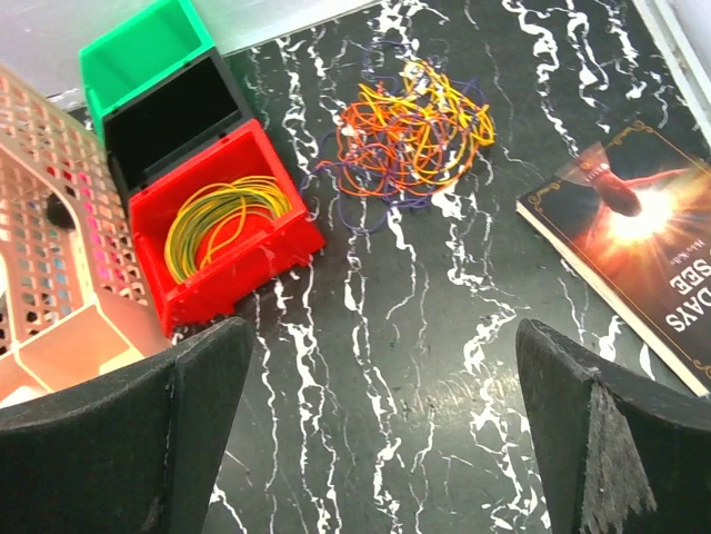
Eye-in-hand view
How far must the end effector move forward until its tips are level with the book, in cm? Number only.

17.5

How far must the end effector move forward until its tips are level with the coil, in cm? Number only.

28.7

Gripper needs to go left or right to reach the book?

right

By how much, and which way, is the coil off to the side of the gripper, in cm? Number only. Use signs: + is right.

-18.2

